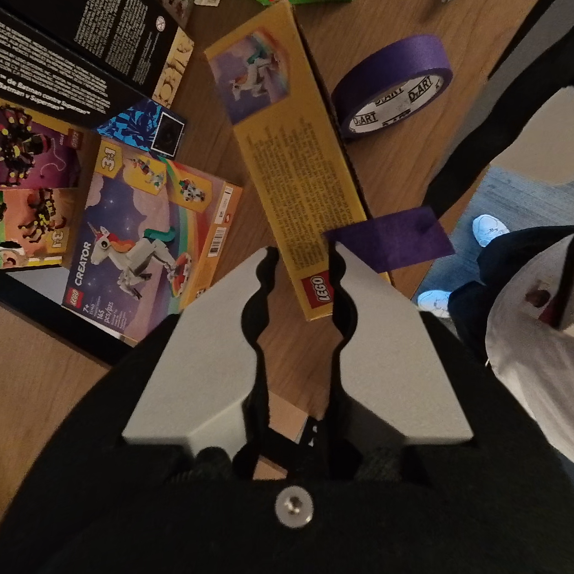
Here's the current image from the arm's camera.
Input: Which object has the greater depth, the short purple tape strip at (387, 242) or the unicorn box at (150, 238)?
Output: unicorn box
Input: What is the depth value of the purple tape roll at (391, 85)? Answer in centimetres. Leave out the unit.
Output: 22.5
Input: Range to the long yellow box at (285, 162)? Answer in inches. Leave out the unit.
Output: 6.0
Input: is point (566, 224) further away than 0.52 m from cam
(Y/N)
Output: Y
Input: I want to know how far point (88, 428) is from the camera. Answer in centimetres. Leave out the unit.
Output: 6.9
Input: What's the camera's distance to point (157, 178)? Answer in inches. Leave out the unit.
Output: 13.0
